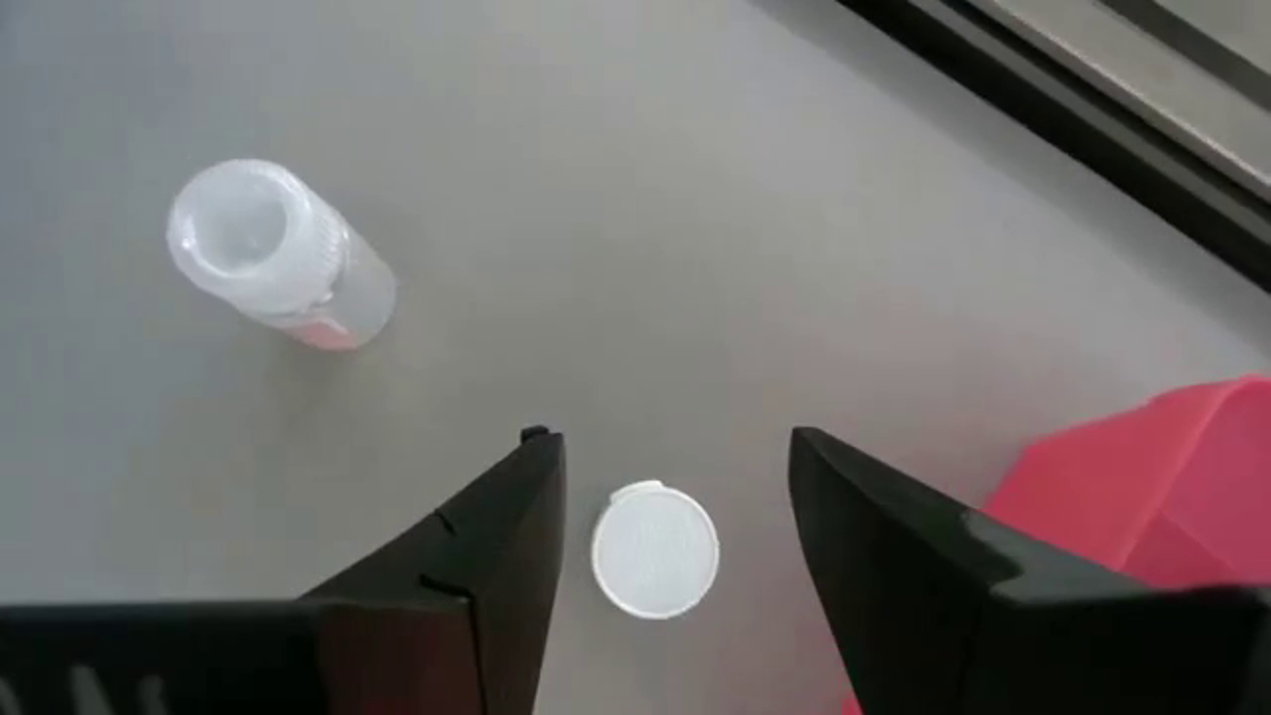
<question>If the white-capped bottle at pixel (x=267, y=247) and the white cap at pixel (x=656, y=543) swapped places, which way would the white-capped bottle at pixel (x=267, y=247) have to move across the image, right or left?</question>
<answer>right</answer>
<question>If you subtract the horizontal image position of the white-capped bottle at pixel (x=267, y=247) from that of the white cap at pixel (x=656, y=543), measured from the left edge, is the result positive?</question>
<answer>yes</answer>
